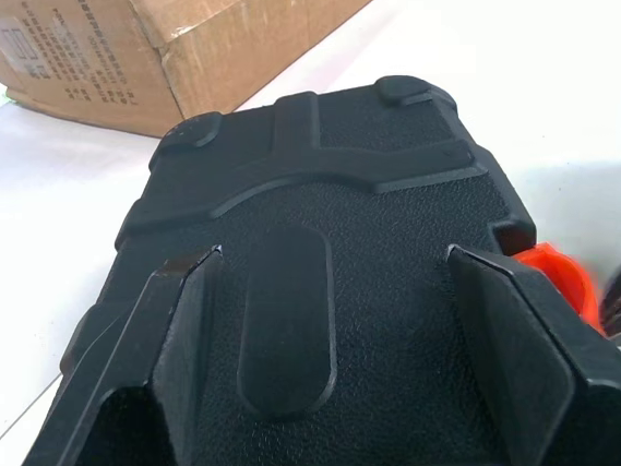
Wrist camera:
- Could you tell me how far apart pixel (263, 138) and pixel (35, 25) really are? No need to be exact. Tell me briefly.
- Around 243 millimetres, point to point.
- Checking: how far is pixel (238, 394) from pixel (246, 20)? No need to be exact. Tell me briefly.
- Somewhere around 295 millimetres.
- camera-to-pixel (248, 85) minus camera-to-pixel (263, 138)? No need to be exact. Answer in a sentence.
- Pixel (248, 85) sits 171 millimetres further back.
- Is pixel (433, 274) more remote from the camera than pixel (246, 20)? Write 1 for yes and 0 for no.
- 0
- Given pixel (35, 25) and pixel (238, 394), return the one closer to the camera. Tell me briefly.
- Should be pixel (238, 394).
